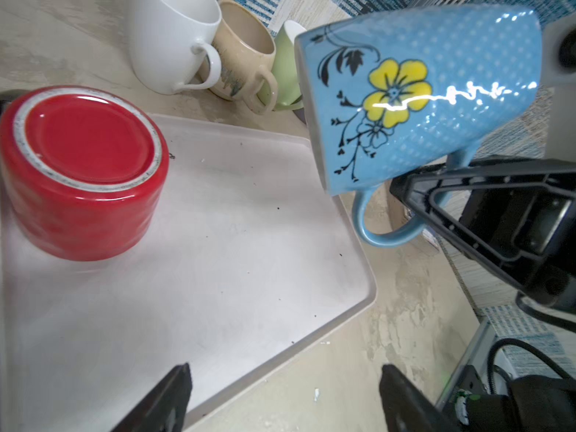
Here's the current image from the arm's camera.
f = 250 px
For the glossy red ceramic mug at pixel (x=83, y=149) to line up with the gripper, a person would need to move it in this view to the right.
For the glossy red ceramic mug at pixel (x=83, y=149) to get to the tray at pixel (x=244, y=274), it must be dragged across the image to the right.
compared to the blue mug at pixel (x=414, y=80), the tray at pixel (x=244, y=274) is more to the left in this shot.
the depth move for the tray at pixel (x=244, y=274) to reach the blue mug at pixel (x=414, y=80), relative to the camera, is closer
